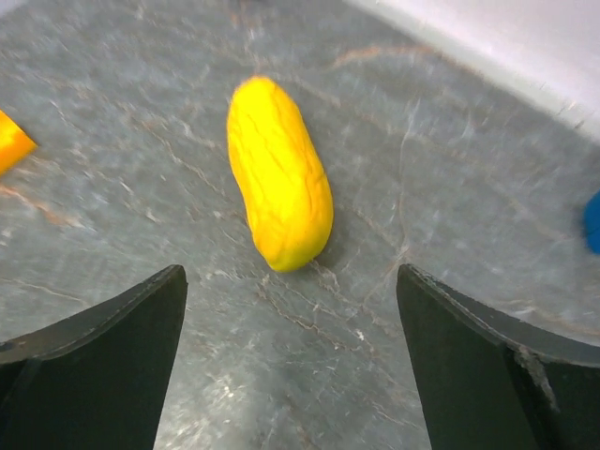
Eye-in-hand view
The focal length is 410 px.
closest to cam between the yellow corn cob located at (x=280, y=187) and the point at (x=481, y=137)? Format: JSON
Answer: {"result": "yellow corn cob located at (x=280, y=187)"}
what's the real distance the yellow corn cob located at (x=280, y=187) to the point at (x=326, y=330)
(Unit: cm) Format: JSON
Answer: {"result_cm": 7.8}
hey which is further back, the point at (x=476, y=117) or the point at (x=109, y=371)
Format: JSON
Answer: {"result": "point at (x=476, y=117)"}
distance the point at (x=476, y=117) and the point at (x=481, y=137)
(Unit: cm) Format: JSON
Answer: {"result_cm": 1.6}
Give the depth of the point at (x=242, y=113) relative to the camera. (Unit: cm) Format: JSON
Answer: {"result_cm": 22.7}
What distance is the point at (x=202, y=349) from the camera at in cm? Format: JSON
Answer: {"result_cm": 21.4}
